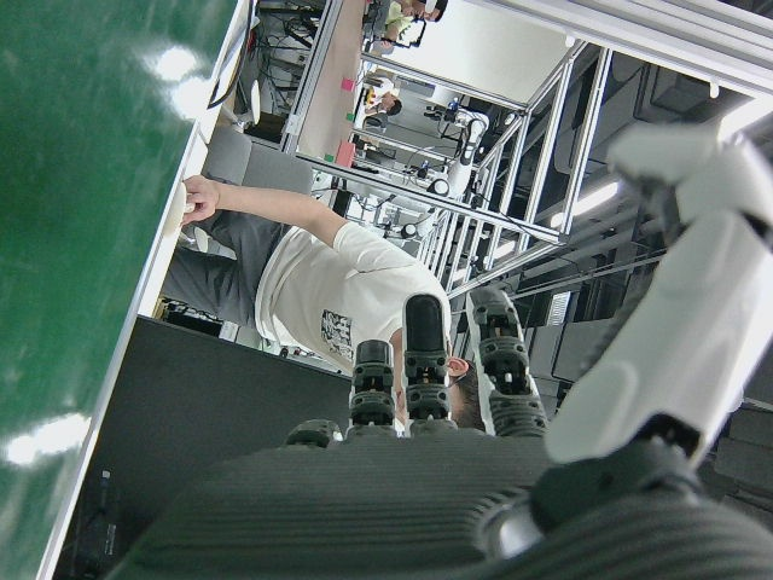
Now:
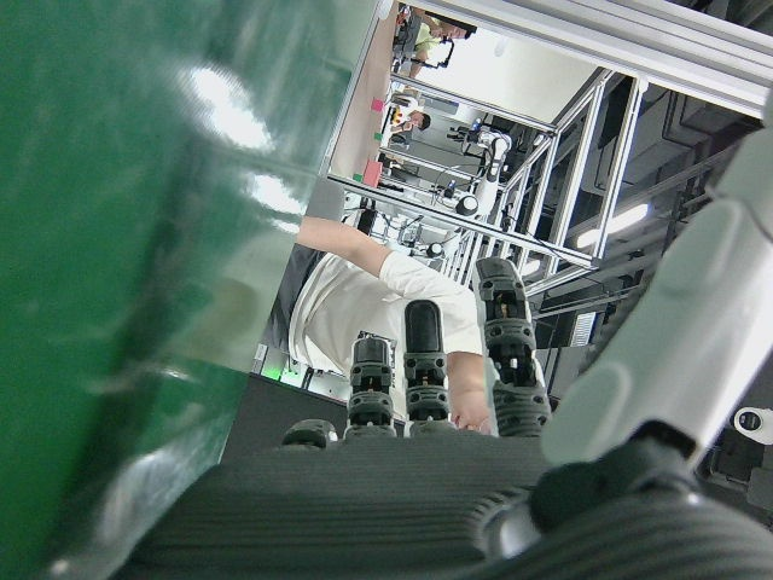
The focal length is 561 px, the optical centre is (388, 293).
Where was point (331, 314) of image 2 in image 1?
[297, 291]
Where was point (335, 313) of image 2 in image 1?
[300, 290]
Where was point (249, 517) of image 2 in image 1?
moved
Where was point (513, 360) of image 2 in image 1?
moved
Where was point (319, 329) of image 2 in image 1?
[286, 306]
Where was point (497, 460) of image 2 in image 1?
on the gripper
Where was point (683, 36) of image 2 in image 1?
out of view
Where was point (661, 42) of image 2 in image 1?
out of view
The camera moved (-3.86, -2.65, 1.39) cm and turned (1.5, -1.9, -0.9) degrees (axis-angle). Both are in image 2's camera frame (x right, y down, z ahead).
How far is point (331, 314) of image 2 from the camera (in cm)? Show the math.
Match in image 1: (297, 291)
Lens distortion: small
With the camera's turn undone = (297, 291) rotated by (-1.5, 1.9, 0.9) degrees = (316, 304)
Parallax in x = 316 − 331 = -15 px
Pixels from centre = 316 − 388 = -72 px
Depth = (focal length × move right − pixels from centre × move ahead) / parallax = (561 × (-3.86) − (-72) × 1.39) / (-15) = (-2165.46 − (-100.08)) / (-15) = -2065.38 / (-15) = 137.7 cm
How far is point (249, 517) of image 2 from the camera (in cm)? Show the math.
Match in image 1: it moved, so can't triangulate
Estimated depth ≈ 10.8 cm
